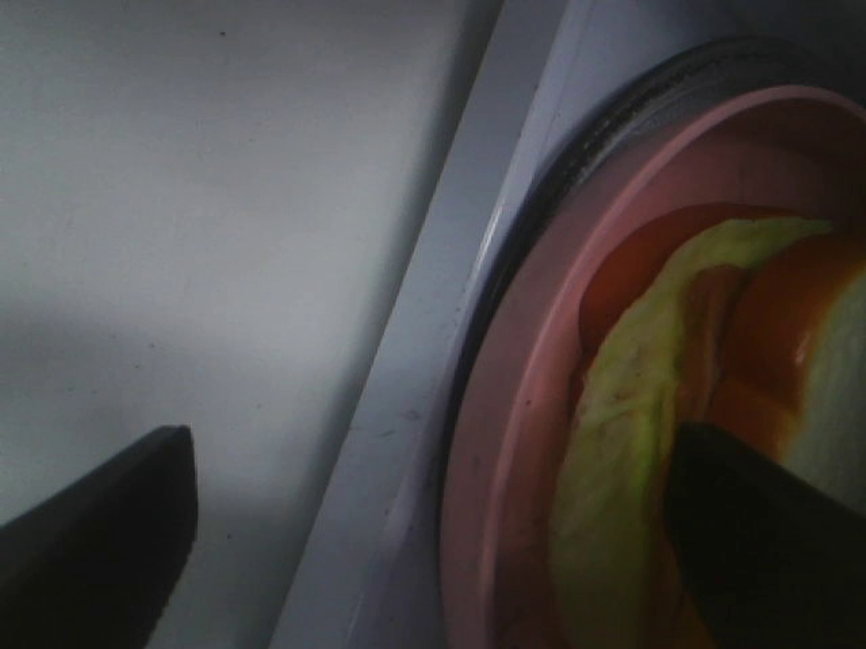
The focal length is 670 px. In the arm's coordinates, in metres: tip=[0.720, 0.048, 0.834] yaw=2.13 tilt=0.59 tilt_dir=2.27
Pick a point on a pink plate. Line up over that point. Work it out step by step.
Pink plate: pixel (782, 145)
Going straight down, the gripper lands at: (258, 340)
Error right in the image ≈ 0.162 m
Error up in the image ≈ 0.051 m
Image right, in the arm's axes = (cos(yaw), sin(yaw)) = (cos(2.13), sin(2.13)) = (-0.531, 0.848)
Image up, in the arm's axes = (-sin(yaw), cos(yaw)) = (-0.848, -0.531)
Move = error right × image right + error up × image up = 0.162 × (-0.531, 0.848) + 0.051 × (-0.848, -0.531) = (-0.129, 0.110) m
Target = tip + move = (0.720, 0.048) + (-0.129, 0.110) = (0.591, 0.158) m
Length of the move = √((-0.129)² + 0.110²) = 0.170 m
Lined up to begin with (within 0.02 m)? 0.170 ≥ 0.02, so no
